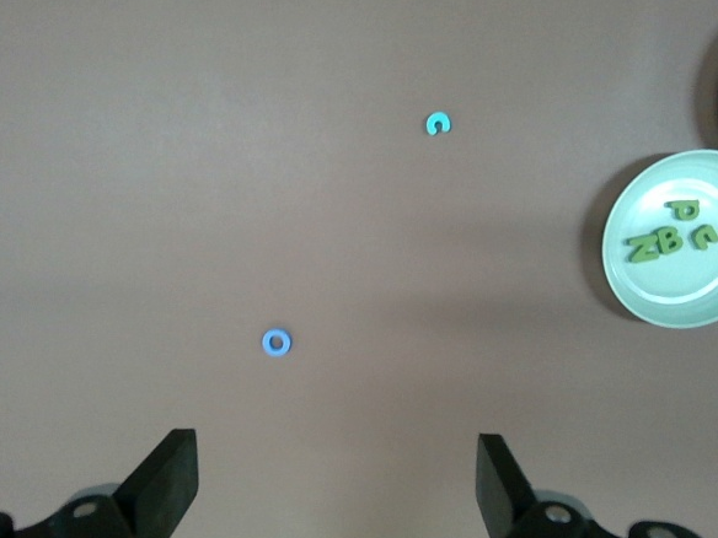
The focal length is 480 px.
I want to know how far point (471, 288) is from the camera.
21.8 inches
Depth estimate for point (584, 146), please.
20.6 inches
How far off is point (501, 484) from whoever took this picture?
4.7 inches
